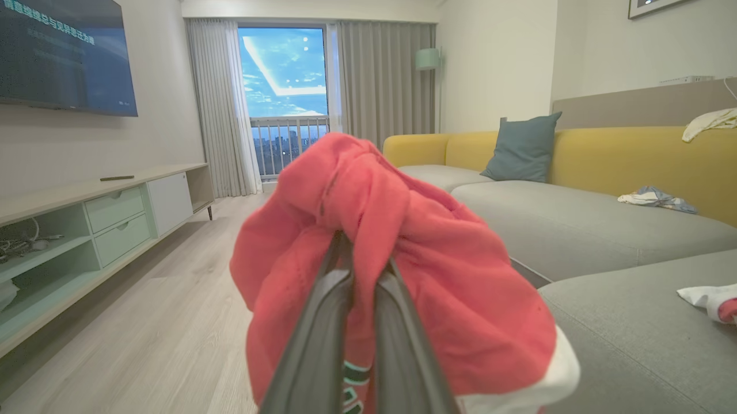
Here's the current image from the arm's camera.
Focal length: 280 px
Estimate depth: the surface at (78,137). 140 cm
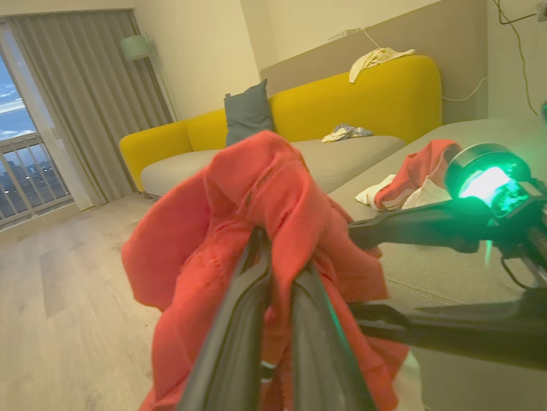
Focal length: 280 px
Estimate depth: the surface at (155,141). 271 cm
